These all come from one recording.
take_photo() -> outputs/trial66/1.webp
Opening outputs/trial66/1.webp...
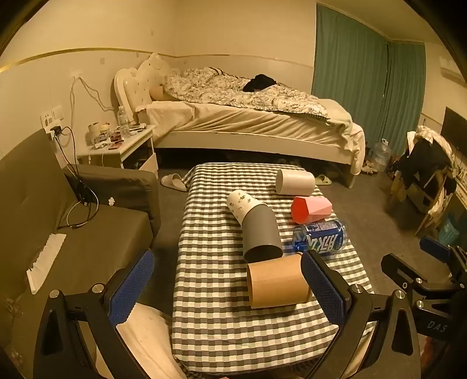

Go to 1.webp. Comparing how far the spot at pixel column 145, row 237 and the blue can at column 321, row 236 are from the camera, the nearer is the blue can at column 321, row 236.
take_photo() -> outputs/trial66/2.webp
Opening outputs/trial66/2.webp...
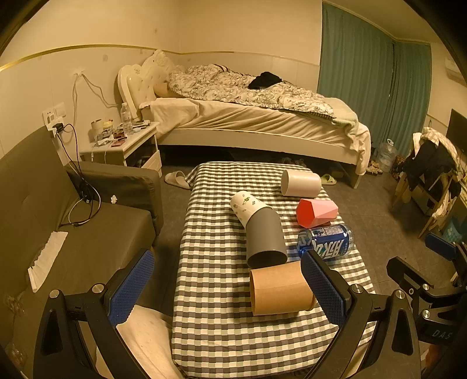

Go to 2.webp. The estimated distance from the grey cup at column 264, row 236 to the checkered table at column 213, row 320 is 6.4 inches.
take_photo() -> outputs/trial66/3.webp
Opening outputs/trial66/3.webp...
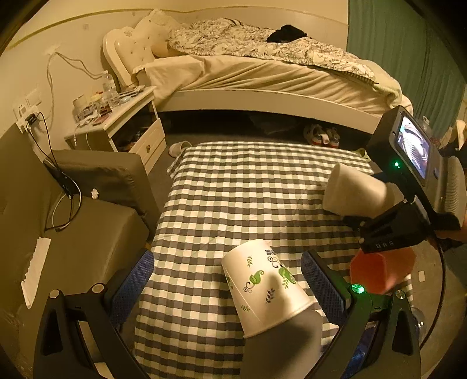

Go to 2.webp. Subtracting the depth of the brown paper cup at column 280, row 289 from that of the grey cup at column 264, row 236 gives 3.2 inches.
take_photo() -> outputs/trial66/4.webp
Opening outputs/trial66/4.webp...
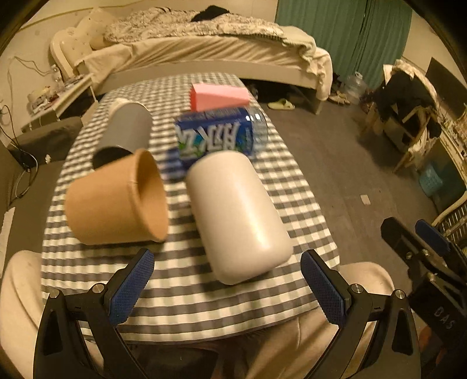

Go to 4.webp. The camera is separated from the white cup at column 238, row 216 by 5.2 inches.
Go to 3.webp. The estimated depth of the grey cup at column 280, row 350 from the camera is 3.7 inches.
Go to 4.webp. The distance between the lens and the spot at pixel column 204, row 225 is 5.5 inches.
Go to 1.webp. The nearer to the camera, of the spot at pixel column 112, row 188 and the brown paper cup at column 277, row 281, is the brown paper cup at column 277, row 281.
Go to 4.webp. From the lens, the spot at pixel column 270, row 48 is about 34.1 inches away.
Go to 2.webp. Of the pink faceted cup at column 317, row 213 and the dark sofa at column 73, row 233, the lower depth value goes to the pink faceted cup.
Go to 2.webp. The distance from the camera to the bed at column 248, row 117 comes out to 47.0 inches.
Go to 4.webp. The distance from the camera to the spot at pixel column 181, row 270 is 6.5 inches.
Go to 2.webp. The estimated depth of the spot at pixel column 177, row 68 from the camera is 67.5 inches.
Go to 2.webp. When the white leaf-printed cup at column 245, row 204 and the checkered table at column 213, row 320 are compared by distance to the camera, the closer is the checkered table.
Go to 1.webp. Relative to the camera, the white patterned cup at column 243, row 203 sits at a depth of 14.5 inches.
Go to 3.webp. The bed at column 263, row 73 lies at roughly 31.3 inches from the camera.
